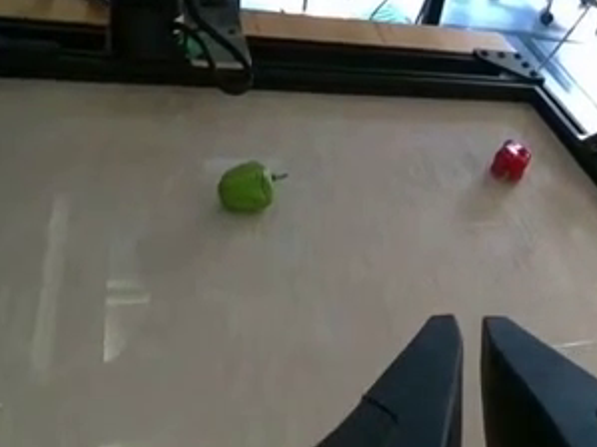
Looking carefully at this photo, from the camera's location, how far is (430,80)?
60.9cm

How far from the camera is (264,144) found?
0.52 metres

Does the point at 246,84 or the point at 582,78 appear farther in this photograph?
the point at 582,78

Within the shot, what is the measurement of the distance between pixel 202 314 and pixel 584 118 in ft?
1.36

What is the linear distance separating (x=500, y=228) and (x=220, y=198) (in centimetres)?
20.1

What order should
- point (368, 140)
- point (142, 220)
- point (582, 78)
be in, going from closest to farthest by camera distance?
point (142, 220)
point (368, 140)
point (582, 78)

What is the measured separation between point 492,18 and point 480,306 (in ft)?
10.13

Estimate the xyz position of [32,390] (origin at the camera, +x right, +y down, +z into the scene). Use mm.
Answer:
(-122, 78, 330)

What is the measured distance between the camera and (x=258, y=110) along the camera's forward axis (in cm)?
56.0

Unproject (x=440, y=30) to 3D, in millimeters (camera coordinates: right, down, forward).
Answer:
(161, -219, 724)

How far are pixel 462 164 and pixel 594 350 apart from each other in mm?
205

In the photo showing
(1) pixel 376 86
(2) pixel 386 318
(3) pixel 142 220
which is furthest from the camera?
(1) pixel 376 86

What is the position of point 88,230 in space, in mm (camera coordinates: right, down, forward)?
(-123, 4, 421)

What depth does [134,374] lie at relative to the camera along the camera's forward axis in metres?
0.34

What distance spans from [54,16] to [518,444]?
63.2cm

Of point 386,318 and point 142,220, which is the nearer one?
point 386,318

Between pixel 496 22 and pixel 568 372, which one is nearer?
pixel 568 372

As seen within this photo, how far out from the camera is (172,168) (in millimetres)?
481

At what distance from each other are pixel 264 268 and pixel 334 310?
0.05 m

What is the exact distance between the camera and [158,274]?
397 millimetres

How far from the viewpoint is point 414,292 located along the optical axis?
1.328 feet

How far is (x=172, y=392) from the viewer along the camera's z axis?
33.4cm

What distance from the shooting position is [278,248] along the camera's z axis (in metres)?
0.43
